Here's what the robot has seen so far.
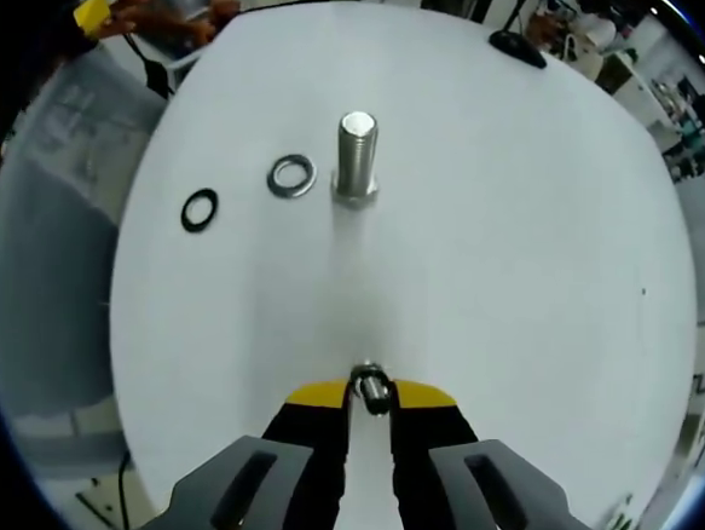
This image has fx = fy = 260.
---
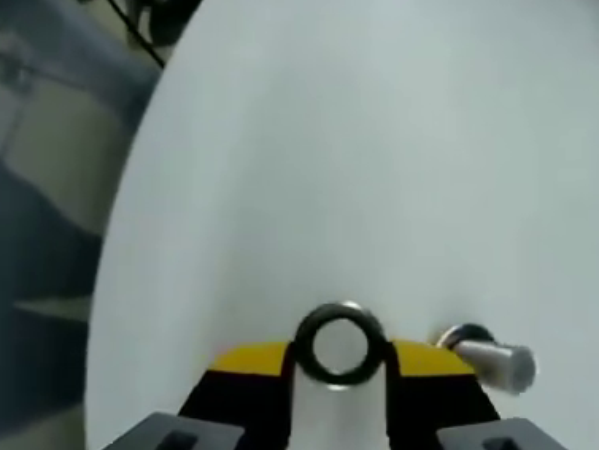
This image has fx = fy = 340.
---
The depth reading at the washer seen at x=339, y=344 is 16.3 centimetres.
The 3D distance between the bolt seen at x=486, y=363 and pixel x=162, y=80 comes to 25.7 centimetres.
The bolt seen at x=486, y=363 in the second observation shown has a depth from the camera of 10.5 centimetres.
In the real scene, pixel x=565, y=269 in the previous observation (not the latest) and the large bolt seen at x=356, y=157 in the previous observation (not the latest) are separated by 18.7 centimetres, point to point.
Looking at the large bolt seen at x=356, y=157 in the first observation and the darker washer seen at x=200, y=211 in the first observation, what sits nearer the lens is the large bolt.
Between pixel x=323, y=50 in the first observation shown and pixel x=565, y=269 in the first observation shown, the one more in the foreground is pixel x=565, y=269 in the first observation shown.
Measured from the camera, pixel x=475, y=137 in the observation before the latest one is 18.0 centimetres away.
